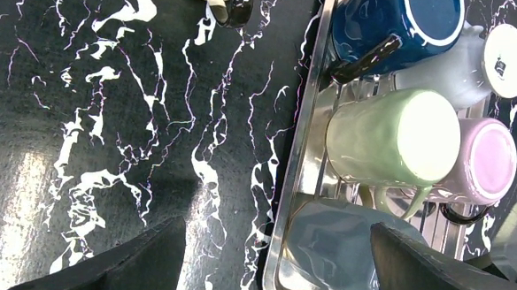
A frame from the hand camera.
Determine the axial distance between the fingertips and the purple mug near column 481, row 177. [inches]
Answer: Around 4.9 inches.
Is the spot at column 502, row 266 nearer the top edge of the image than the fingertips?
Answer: No.
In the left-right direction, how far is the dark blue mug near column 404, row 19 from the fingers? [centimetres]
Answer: 9.4 centimetres to the right.
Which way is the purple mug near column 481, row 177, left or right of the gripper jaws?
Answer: Right.
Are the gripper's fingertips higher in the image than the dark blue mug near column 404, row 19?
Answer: No.
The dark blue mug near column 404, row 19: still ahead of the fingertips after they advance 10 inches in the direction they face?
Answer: No.
